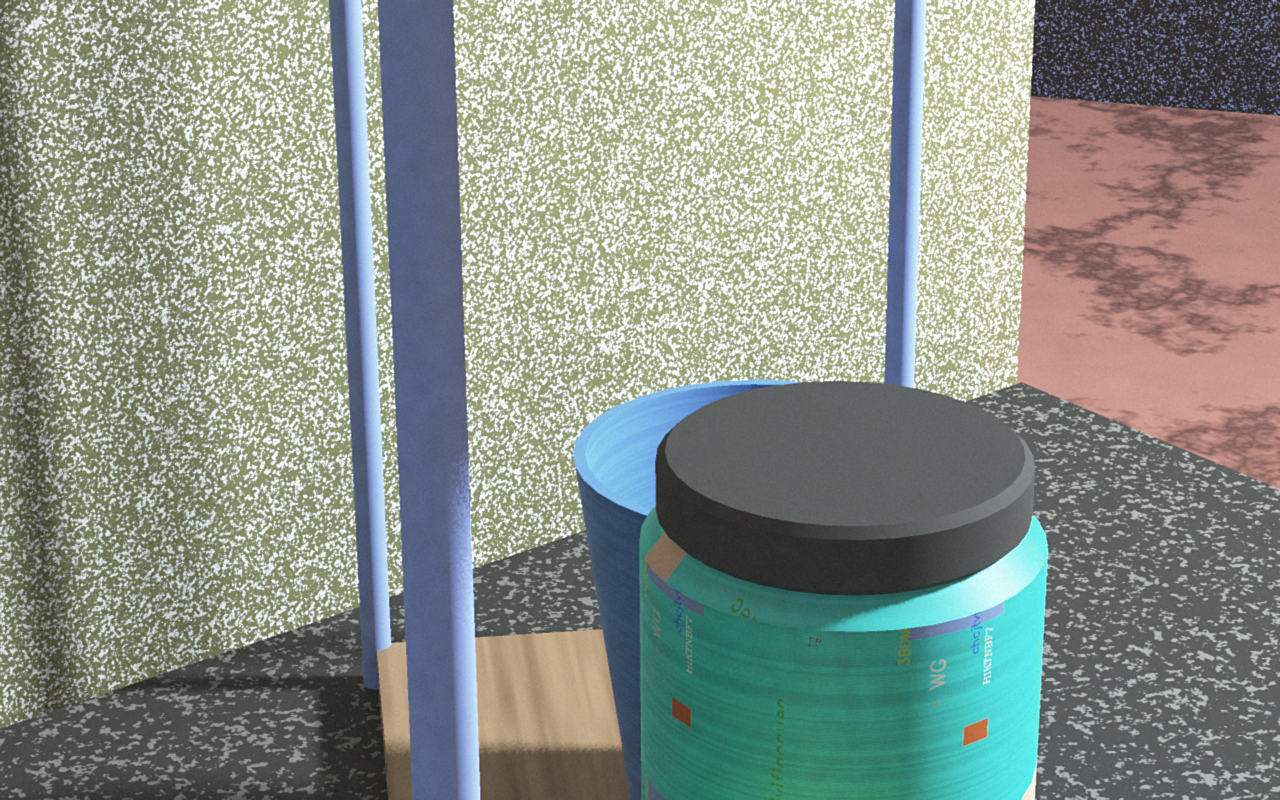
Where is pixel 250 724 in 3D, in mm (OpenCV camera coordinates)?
(-110, 91, 808)

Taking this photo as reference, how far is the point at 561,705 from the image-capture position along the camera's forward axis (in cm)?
79.1

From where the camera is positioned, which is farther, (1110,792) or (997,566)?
(1110,792)

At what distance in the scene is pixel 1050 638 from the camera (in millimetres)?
852

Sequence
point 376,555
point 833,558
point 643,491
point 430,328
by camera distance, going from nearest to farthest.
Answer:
1. point 430,328
2. point 833,558
3. point 643,491
4. point 376,555

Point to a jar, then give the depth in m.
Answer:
(841, 600), 0.557 m

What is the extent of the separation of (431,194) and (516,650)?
1.662 feet

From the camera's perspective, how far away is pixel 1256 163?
10.784 ft

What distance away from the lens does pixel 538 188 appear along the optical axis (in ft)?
2.909

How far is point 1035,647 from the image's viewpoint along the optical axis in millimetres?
584

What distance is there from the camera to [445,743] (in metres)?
0.350

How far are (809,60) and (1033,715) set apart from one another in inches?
15.47

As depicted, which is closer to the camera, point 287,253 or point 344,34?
point 344,34

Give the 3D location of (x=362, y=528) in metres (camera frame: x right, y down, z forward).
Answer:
(-0.078, 0.036, 0.807)

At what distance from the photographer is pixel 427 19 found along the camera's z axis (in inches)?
12.42

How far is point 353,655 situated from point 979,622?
0.322 m

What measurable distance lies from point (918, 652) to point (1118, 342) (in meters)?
2.261

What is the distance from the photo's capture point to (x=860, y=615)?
55.5cm
